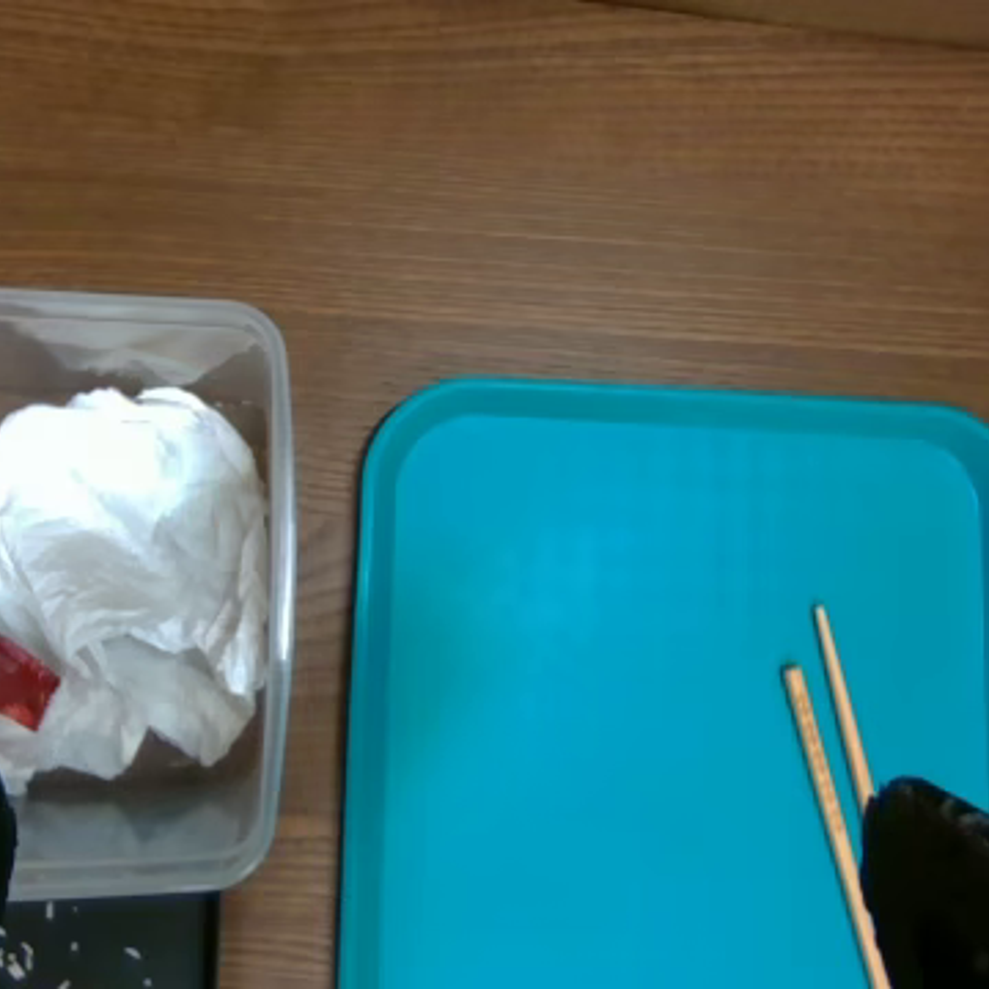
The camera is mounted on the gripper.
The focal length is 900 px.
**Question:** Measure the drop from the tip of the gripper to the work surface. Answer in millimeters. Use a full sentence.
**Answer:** To bring its tips level with the work surface, the hand must descend 288 millimeters.

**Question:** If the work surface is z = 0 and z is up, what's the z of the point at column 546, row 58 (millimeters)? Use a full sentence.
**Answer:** The point at column 546, row 58 is 0 millimeters above the work surface.

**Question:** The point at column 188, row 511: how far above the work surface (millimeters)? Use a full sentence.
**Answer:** Measured up from the work surface, the point at column 188, row 511 is at 22 millimeters.

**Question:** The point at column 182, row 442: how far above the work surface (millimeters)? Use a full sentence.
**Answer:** Measured up from the work surface, the point at column 182, row 442 is at 22 millimeters.

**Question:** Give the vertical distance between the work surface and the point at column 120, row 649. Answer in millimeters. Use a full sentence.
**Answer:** Measured up from the work surface, the point at column 120, row 649 is at 22 millimeters.

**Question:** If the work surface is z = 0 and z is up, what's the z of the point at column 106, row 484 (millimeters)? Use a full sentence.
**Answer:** The point at column 106, row 484 is 25 millimeters above the work surface.

